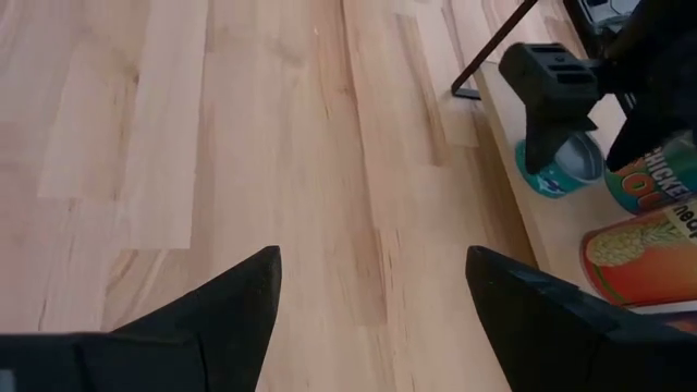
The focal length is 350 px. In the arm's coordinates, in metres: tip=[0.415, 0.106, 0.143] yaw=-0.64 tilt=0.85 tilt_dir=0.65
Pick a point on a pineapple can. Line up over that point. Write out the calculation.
Pineapple can: pixel (644, 256)
Spot straight below the gripper: (292, 319)
Offset right in the image: about 0.234 m
Offset up in the image: about 0.041 m
Image right, in the arm's axes = (cos(yaw), sin(yaw)) = (cos(-0.64), sin(-0.64)) = (0.802, -0.597)
Image up, in the arm's axes = (-sin(yaw), cos(yaw)) = (0.597, 0.802)
Move = offset right * image right + offset up * image up = 0.234 * (0.802, -0.597) + 0.041 * (0.597, 0.802) = (0.212, -0.107) m
Target = tip + move = (0.415, 0.106) + (0.212, -0.107) = (0.627, -0.001) m
Distance to move = sqrt(0.212^2 + (-0.107)^2) = 0.237 m
Lined up to begin with (within 0.02 m)? 0.237 >= 0.02, so no
